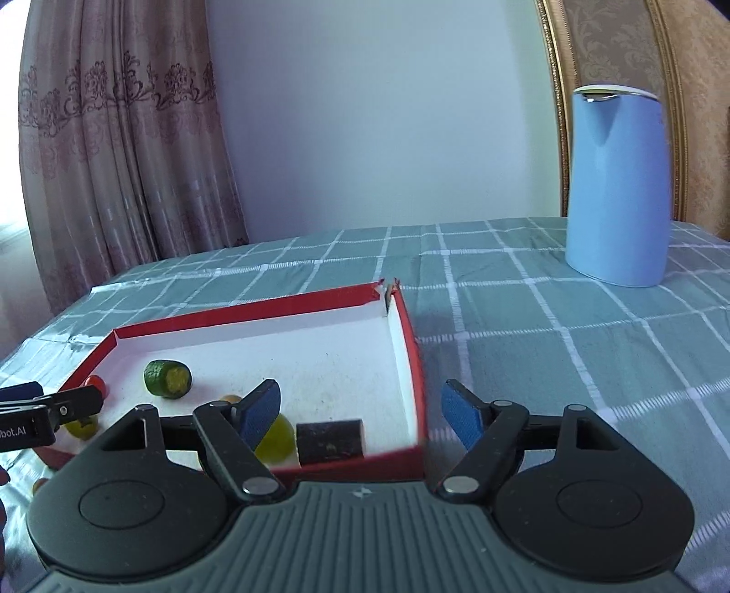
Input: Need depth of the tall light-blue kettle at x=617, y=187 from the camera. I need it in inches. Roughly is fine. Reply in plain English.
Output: The distance between the lens and the tall light-blue kettle at x=617, y=187 is 11 inches.
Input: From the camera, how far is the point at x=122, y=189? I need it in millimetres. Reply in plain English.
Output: Looking through the camera, the point at x=122, y=189 is about 852 millimetres away.
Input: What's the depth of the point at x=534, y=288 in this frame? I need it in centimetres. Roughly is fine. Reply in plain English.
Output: The distance from the camera to the point at x=534, y=288 is 34 centimetres.
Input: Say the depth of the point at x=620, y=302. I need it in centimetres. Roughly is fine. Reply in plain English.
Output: From the viewpoint of this photo, the point at x=620, y=302 is 28 centimetres away.
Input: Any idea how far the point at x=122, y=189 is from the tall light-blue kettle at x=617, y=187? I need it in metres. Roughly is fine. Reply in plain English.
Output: The Euclidean distance from the point at x=122, y=189 to the tall light-blue kettle at x=617, y=187 measures 1.22 metres.
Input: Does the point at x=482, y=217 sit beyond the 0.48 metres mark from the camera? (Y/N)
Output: Y
